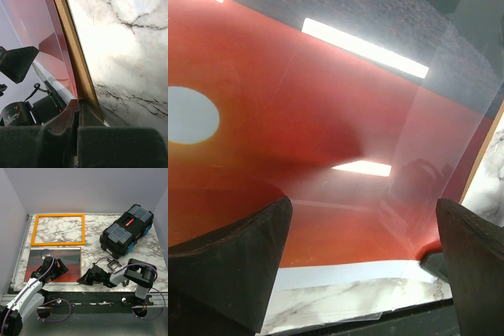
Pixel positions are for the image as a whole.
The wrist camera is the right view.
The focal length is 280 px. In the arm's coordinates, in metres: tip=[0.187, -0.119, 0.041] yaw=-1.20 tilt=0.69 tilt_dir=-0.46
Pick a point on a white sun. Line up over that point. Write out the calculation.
White sun: at (183, 114)
Spot straight below the gripper: (342, 185)
Gap right in the picture ≈ -0.071 m
Gap up in the picture ≈ 0.054 m
Picture right, in the arm's axes = (cos(yaw), sin(yaw)) = (cos(-1.20), sin(-1.20)) = (0.362, -0.932)
Picture up, in the arm's axes = (-sin(yaw), cos(yaw)) = (0.932, 0.362)
Move = gap right × picture right + gap up × picture up = -0.071 × (0.362, -0.932) + 0.054 × (0.932, 0.362) = (0.025, 0.086) m
Target = tip + move = (0.187, -0.119) + (0.025, 0.086) = (0.212, -0.033) m
Distance to move = √(0.025² + 0.086²) = 0.090 m
Lined up to begin with (within 0.02 m)? 0.090 ≥ 0.02, so no
